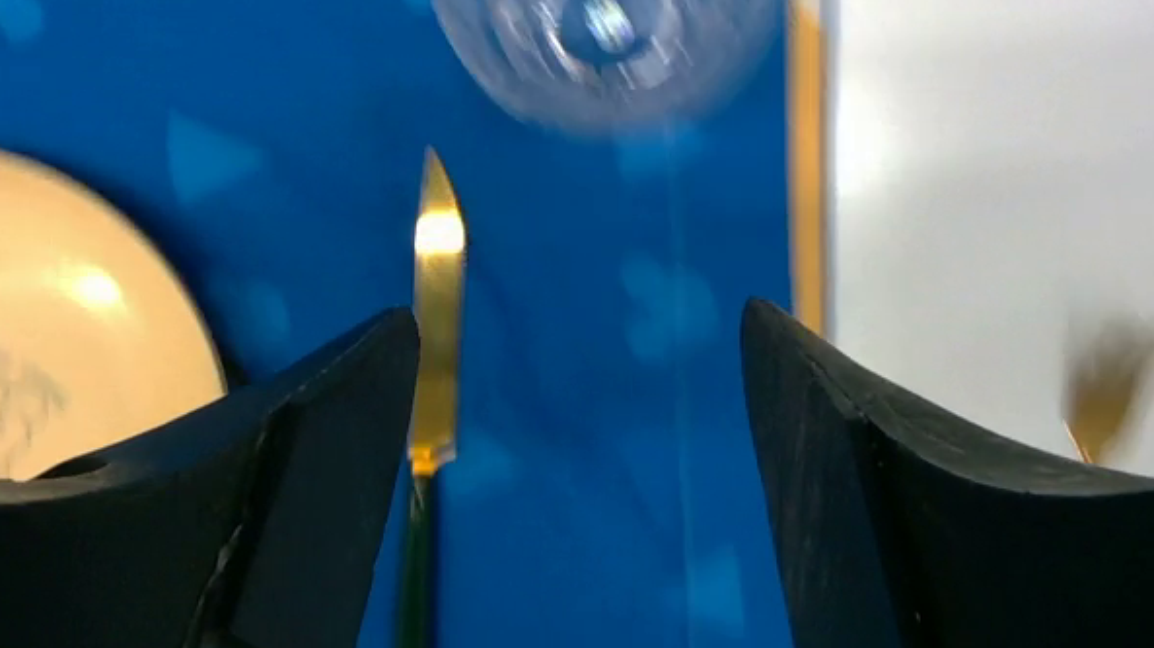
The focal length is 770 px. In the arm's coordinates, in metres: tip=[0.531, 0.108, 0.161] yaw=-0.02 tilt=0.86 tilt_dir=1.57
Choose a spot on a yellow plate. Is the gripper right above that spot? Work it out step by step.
Yellow plate: pixel (98, 351)
Where the gripper would land: (599, 271)
Gap right in the image ~ -0.179 m
Gap up in the image ~ -0.027 m
Image right, in the arm's axes = (cos(yaw), sin(yaw)) = (cos(-0.02), sin(-0.02)) = (1.000, -0.020)
Image up, in the arm's axes = (-sin(yaw), cos(yaw)) = (0.020, 1.000)
Move = gap right * image right + gap up * image up = -0.179 * (1.000, -0.020) + (-0.027) * (0.020, 1.000) = (-0.180, -0.023) m
Goal = tip + move = (0.531, 0.108) + (-0.180, -0.023) = (0.351, 0.085) m
Length of the move = sqrt((-0.180)**2 + (-0.023)**2) = 0.181 m
Lined up (within 0.02 m)? 0.181 >= 0.02, so no
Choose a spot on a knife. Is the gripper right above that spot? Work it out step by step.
Knife: pixel (438, 224)
Where the gripper would land: (599, 271)
Gap right in the image ~ -0.055 m
Gap up in the image ~ 0.017 m
Image right, in the arm's axes = (cos(yaw), sin(yaw)) = (cos(-0.02), sin(-0.02)) = (1.000, -0.020)
Image up, in the arm's axes = (-sin(yaw), cos(yaw)) = (0.020, 1.000)
Move = gap right * image right + gap up * image up = -0.055 * (1.000, -0.020) + 0.017 * (0.020, 1.000) = (-0.055, 0.018) m
Goal = tip + move = (0.531, 0.108) + (-0.055, 0.018) = (0.476, 0.126) m
Length of the move = sqrt((-0.055)**2 + 0.018**2) = 0.058 m
Lined up (within 0.02 m)? 0.058 >= 0.02, so no
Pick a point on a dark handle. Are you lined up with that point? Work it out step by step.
Dark handle: pixel (417, 602)
Where the gripper would land: (599, 271)
Gap right in the image ~ -0.068 m
Gap up in the image ~ -0.120 m
Image right, in the arm's axes = (cos(yaw), sin(yaw)) = (cos(-0.02), sin(-0.02)) = (1.000, -0.020)
Image up, in the arm's axes = (-sin(yaw), cos(yaw)) = (0.020, 1.000)
Move = gap right * image right + gap up * image up = -0.068 * (1.000, -0.020) + (-0.120) * (0.020, 1.000) = (-0.070, -0.119) m
Goal = tip + move = (0.531, 0.108) + (-0.070, -0.119) = (0.461, -0.011) m
Length of the move = sqrt((-0.070)**2 + (-0.119)**2) = 0.138 m
Lined up (within 0.02 m)? 0.138 >= 0.02, so no
